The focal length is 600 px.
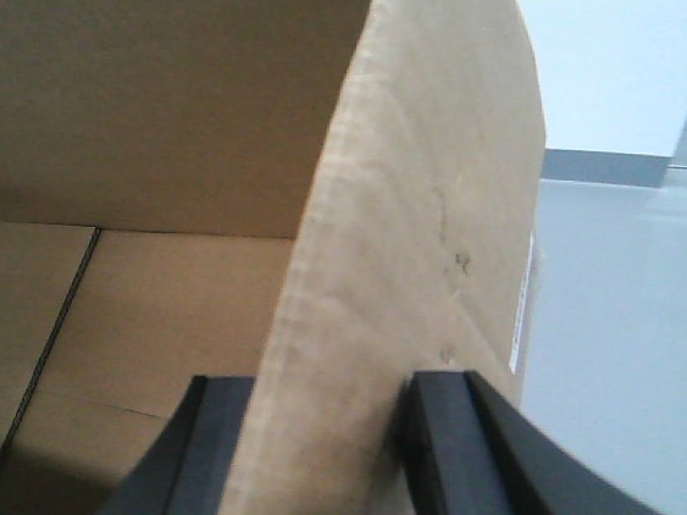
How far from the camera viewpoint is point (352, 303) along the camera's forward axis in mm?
94

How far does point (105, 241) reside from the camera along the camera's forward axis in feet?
1.362

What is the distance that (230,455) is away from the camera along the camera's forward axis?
0.081 meters

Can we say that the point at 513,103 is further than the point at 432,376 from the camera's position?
Yes

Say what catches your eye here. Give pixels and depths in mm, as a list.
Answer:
- open box [121,98]: 265 mm

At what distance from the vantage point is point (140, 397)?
1.166ft

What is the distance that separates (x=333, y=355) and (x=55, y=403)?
1.130 feet

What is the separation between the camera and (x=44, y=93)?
0.276 meters

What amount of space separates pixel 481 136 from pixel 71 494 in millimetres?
323

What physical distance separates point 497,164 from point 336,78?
3.19 inches

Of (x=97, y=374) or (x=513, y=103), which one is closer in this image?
(x=513, y=103)

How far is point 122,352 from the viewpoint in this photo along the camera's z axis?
1.223ft

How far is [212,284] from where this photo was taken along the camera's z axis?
1.238ft

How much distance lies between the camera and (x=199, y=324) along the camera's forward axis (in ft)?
1.200

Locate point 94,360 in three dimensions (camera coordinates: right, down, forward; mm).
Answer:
(-158, 66, 376)

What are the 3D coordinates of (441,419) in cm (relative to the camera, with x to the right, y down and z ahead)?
(1.5, 2.5, 9.2)

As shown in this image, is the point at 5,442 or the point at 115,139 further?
the point at 5,442

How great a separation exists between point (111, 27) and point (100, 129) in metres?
0.087
